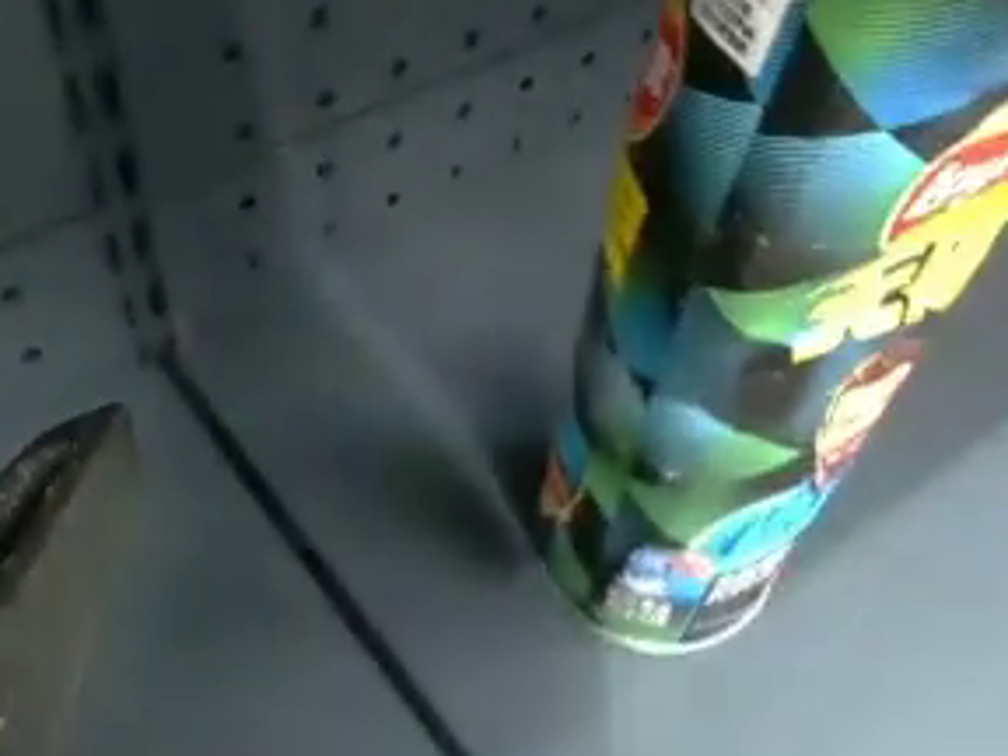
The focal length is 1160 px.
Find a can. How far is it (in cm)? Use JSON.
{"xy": [876, 64], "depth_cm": 13.9}
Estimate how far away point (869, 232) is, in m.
0.16
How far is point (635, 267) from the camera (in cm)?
19.6
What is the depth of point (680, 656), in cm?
28.5
